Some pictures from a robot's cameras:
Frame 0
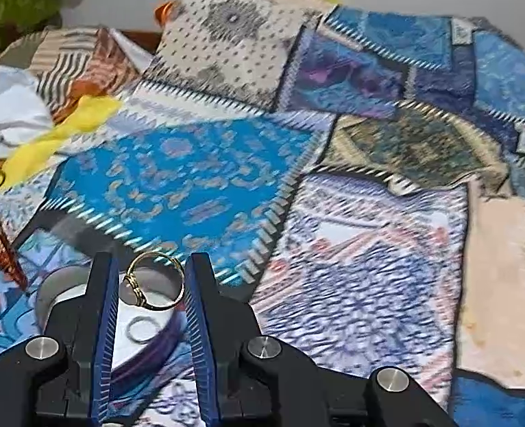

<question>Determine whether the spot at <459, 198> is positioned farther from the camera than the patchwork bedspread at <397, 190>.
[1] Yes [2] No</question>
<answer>2</answer>
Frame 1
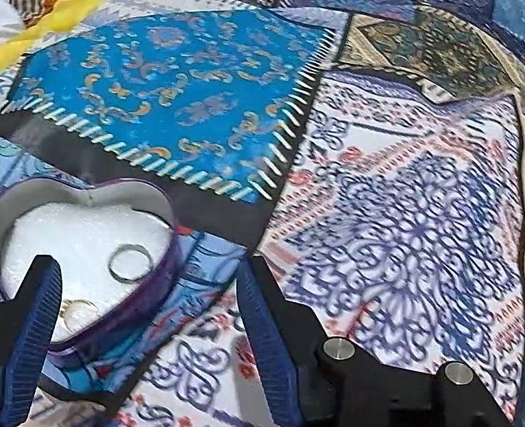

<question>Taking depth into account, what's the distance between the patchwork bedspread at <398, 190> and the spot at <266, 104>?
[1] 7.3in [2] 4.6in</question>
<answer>2</answer>
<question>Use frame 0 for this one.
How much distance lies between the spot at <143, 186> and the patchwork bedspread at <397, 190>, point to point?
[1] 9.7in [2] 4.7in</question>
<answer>1</answer>
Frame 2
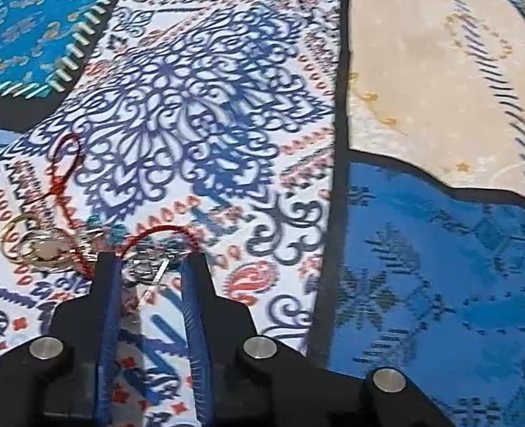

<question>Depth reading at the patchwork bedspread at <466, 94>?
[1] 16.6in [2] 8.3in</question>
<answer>2</answer>
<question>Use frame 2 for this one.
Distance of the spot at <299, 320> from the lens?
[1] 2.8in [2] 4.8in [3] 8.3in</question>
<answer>2</answer>
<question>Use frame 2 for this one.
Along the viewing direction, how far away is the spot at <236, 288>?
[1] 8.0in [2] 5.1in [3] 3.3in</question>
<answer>2</answer>
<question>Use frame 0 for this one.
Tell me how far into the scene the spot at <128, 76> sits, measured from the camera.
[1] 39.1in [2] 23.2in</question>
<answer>1</answer>
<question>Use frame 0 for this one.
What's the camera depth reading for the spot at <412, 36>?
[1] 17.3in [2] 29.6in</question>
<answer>2</answer>
